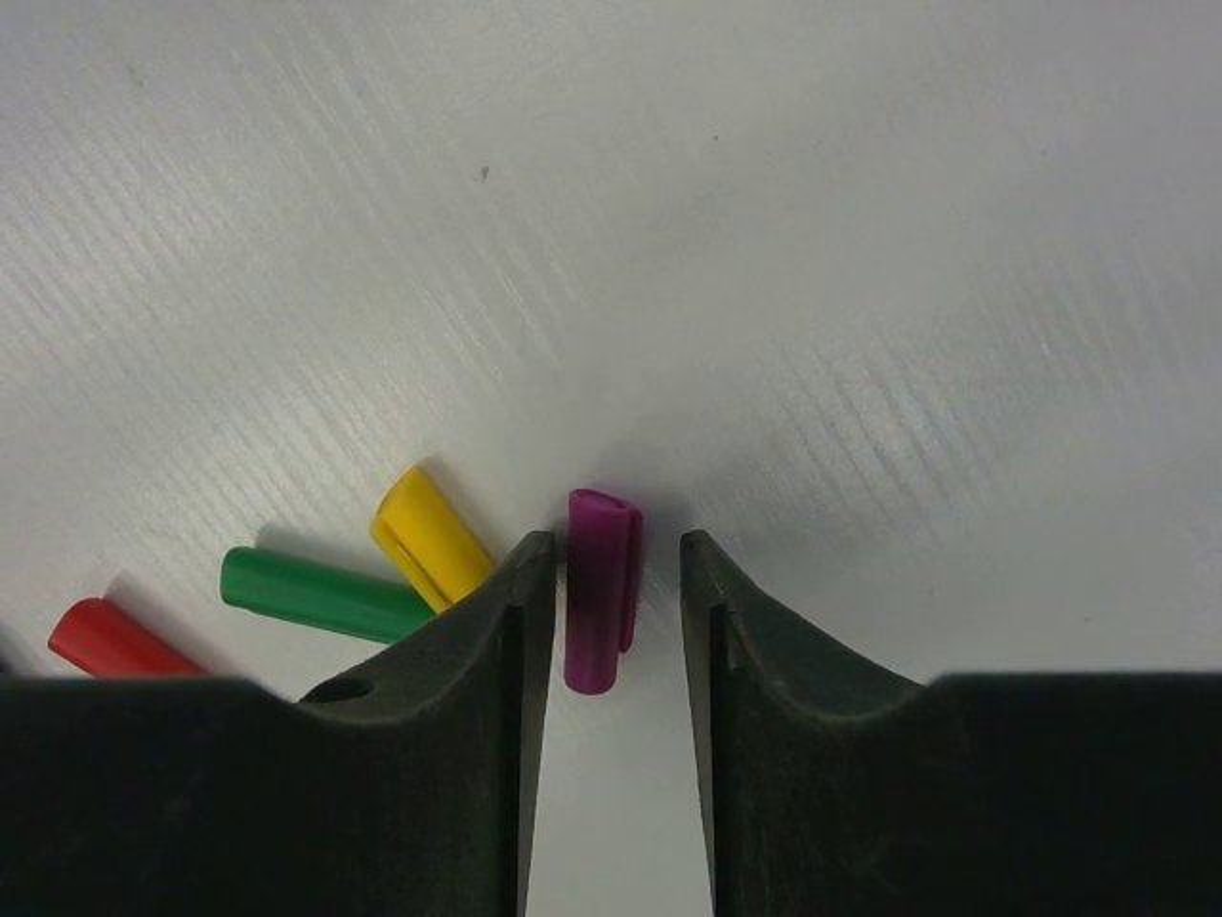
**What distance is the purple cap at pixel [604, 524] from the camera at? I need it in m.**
0.142 metres.

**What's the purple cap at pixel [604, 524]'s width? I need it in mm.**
15 millimetres.

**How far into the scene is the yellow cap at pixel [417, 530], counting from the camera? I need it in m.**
0.142 metres.

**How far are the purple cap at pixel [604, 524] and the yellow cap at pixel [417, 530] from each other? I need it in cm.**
3.6 centimetres.

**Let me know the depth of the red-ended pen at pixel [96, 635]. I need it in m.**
0.147 metres.

